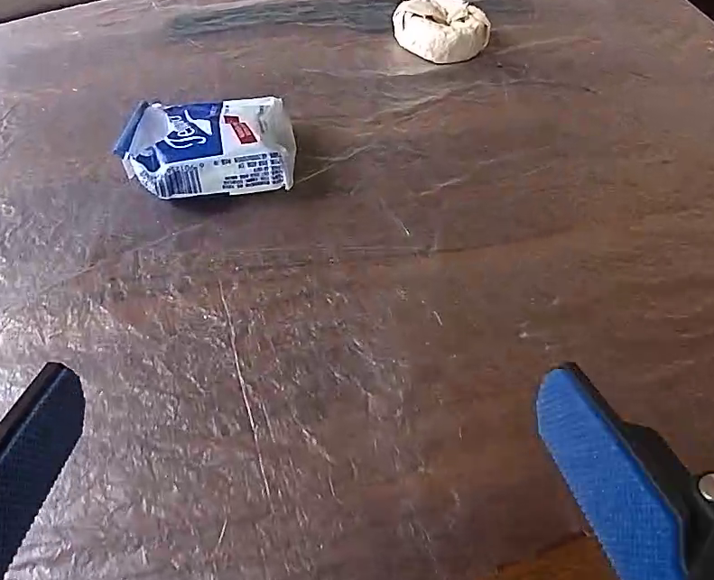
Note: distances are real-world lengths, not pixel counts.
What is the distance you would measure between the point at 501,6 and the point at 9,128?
0.351m

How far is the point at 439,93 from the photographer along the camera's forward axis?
11.79 inches

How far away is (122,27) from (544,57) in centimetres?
29.2

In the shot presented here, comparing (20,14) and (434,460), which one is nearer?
(434,460)

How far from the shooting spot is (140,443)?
180 mm

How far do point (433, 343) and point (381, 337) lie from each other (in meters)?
0.020

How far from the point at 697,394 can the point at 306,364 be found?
0.542 ft

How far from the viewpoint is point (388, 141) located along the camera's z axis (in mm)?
274

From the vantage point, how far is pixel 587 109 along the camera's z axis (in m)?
0.302

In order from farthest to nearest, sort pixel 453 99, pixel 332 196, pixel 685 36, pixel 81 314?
pixel 685 36 > pixel 453 99 > pixel 332 196 > pixel 81 314

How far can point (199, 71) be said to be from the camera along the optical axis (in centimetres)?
30.0

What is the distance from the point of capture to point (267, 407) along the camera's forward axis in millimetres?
193

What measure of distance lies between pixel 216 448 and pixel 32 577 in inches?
3.27

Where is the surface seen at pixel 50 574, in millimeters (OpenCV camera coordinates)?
(-100, 101, 150)

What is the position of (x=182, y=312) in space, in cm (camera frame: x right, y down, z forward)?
(-6.8, 1.0, 21.2)

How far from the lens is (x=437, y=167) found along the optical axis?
0.870 ft

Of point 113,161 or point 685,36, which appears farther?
point 685,36

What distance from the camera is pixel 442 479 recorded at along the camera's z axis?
182mm

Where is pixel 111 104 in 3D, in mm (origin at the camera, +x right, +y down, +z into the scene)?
(-139, -104, 280)

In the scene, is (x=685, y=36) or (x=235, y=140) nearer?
(x=235, y=140)

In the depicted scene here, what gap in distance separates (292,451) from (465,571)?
0.072 meters

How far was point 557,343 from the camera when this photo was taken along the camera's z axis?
214 mm

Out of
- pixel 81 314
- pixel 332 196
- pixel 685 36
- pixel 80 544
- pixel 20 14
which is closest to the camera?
pixel 80 544
